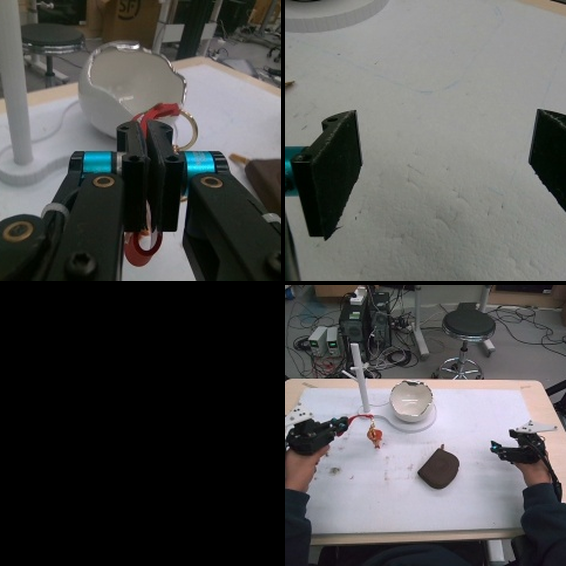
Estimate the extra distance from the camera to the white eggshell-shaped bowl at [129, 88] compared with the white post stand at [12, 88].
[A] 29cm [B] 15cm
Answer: B
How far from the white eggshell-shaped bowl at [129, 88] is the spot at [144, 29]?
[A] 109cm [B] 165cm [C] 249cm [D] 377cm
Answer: C
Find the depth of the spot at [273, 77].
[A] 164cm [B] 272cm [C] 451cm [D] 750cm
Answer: B
